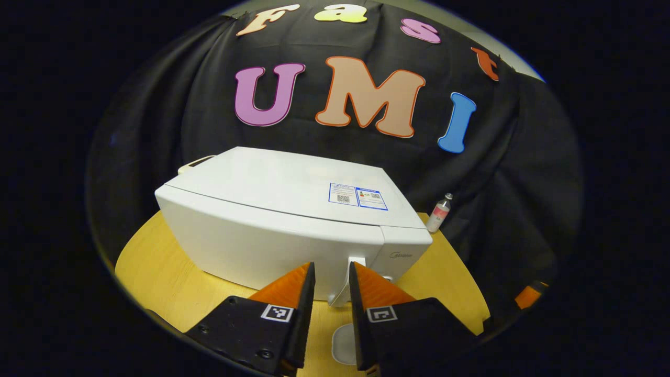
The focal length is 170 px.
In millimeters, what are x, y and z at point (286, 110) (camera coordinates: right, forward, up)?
(-175, 518, 332)

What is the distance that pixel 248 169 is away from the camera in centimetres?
25.2

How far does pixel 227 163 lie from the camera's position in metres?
0.263

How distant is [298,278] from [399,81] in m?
0.636

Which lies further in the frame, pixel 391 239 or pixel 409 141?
pixel 409 141

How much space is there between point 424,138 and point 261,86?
2.156 feet

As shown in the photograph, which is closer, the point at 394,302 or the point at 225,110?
the point at 394,302

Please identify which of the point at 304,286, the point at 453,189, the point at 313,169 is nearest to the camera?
the point at 304,286

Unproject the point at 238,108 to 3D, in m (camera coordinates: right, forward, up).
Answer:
(-0.398, 0.524, 0.394)

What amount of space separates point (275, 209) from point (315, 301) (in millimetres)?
260

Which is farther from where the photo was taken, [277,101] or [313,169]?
[277,101]

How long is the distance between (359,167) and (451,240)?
0.773m

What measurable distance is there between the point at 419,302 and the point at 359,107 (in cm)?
57.0

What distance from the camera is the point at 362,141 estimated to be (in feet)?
1.776

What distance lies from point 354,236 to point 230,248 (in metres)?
0.155

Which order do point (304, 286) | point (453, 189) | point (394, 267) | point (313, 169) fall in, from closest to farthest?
point (304, 286) < point (394, 267) < point (313, 169) < point (453, 189)

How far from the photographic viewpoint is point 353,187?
26.2 centimetres

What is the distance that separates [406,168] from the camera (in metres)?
0.575

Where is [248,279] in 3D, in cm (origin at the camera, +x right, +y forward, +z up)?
(-14.6, 21.9, -16.7)

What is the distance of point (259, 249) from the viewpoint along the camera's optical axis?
167 millimetres

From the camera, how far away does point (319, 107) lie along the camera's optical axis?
50.0 centimetres

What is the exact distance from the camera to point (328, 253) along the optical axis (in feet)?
0.549

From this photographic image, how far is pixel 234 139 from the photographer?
0.595 metres
